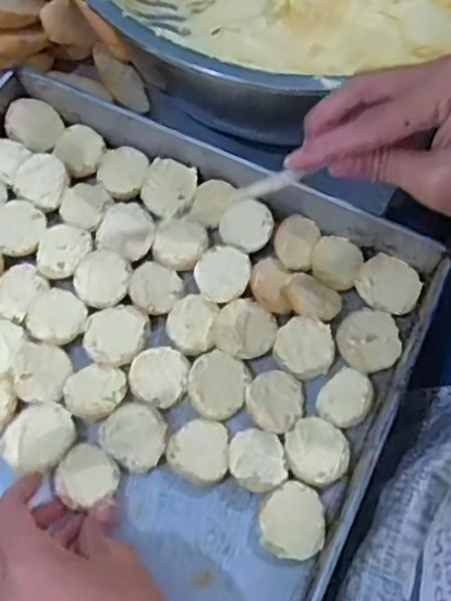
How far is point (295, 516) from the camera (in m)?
0.40
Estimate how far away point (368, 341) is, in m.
0.46
